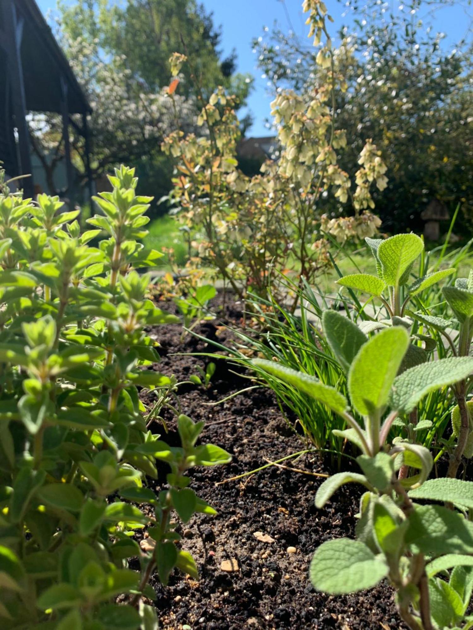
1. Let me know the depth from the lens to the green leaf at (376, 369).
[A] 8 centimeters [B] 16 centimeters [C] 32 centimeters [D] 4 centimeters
[C] 32 centimeters
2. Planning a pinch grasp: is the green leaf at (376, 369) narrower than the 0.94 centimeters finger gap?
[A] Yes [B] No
[B] No
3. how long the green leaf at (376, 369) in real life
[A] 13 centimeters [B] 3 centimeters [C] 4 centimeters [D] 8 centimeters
[C] 4 centimeters
